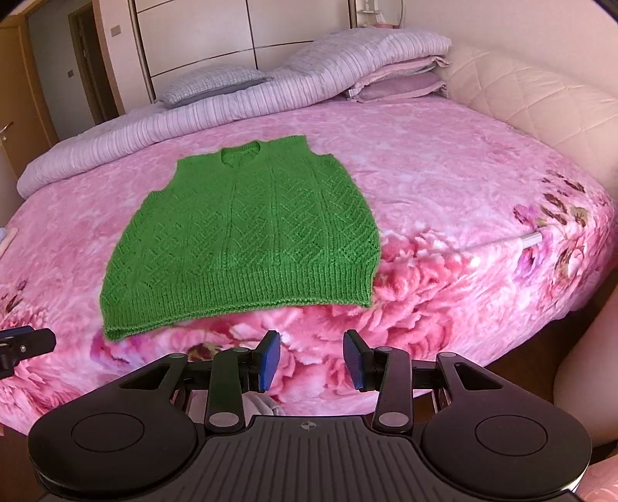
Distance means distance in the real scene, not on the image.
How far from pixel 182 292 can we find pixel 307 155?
1.357 ft

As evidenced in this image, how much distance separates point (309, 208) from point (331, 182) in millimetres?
97

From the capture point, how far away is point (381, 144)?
0.64 m

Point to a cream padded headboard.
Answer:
(541,116)

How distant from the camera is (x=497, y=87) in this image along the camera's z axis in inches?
27.57

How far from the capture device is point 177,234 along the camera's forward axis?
0.41 m

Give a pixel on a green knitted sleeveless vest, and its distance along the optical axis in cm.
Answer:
(247,239), 36.6 cm

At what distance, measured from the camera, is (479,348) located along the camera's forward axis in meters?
0.45

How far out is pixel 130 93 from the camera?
1.70 m

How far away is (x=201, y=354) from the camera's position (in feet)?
1.03

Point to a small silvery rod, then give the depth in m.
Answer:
(533, 238), 0.340 m

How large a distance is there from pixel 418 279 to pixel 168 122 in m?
0.96

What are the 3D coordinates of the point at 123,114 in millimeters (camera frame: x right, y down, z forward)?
(-1547, -1283, 1800)

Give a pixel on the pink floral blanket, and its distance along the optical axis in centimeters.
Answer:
(444, 185), 45.5 centimeters

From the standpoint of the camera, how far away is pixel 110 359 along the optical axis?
293 mm

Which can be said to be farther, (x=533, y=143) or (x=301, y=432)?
(x=533, y=143)

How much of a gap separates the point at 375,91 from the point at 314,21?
5.258ft

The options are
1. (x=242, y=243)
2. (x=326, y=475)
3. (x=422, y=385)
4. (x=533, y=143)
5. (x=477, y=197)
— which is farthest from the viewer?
(x=533, y=143)

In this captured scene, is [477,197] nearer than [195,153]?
Yes

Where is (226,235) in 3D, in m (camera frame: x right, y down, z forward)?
(-0.108, -0.042, 0.376)

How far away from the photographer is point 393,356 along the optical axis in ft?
0.30
